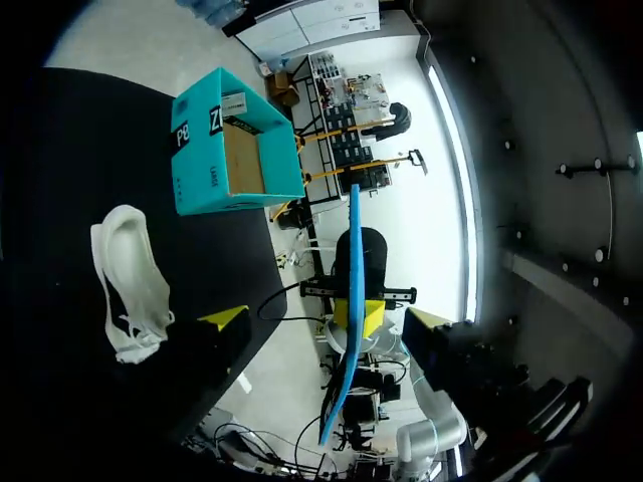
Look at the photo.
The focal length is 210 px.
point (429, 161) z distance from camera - 2.8 m
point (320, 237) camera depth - 3.3 m
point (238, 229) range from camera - 0.6 m
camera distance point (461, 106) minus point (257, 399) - 0.9 m
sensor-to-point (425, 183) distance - 2.8 m
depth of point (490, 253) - 2.5 m
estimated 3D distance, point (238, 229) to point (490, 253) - 3.4 m
